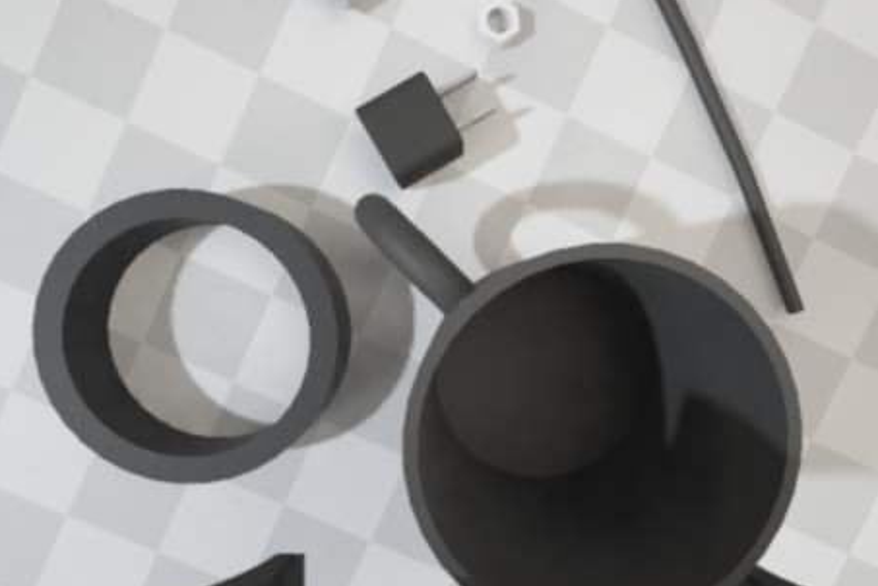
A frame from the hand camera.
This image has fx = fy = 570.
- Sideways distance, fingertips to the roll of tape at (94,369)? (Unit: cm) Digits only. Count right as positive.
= -13.8
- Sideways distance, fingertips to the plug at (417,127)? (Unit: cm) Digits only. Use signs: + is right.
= -2.9
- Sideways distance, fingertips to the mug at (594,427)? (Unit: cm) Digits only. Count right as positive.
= 3.2
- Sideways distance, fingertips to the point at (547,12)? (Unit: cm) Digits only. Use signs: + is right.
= 1.5
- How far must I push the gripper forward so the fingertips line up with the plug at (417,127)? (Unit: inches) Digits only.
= 1.9
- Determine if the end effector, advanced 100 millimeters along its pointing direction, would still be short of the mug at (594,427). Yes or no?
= no
